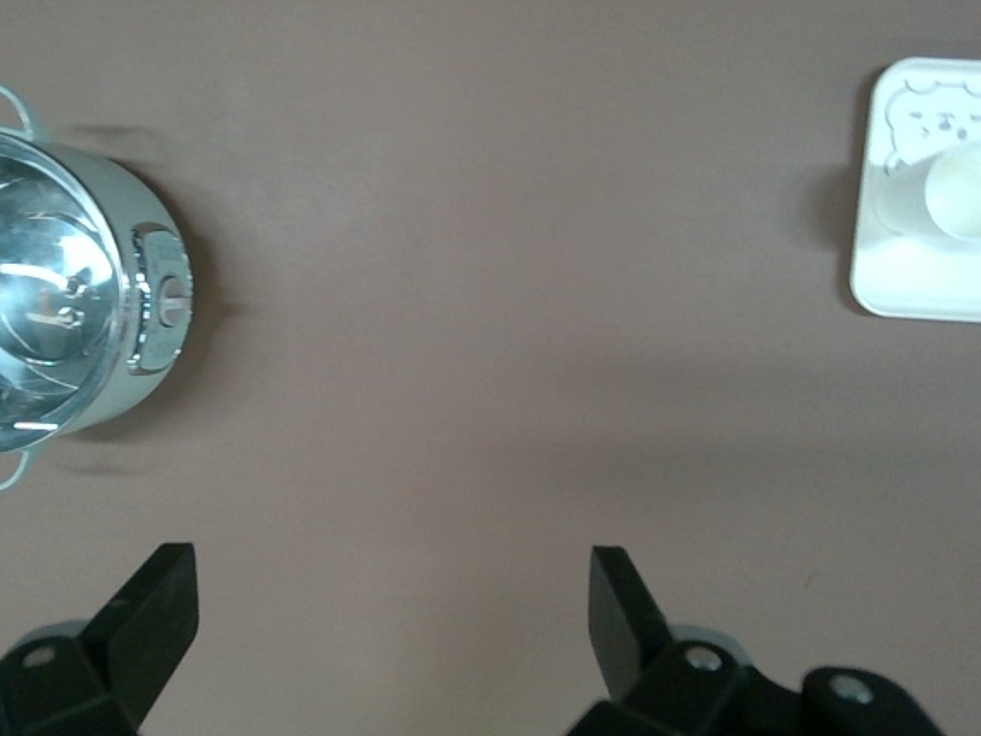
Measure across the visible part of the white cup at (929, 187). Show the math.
Actual span ~ 5.9 cm
Edge pixels: (929, 157), (929, 235)
Span in pixels = 235 - 157 = 78 px
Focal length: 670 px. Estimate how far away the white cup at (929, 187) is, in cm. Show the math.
Distance from the camera = focal length * actual span / span in pixels = 670 * 5.9 / 78 = 50.7 cm
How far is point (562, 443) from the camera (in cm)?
61.7
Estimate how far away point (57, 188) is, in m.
0.519
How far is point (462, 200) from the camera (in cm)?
60.1
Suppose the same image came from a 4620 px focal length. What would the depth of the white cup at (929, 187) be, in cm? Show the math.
Distance from the camera = focal length * actual span / span in pixels = 4620 * 5.9 / 78 = 349.5 cm
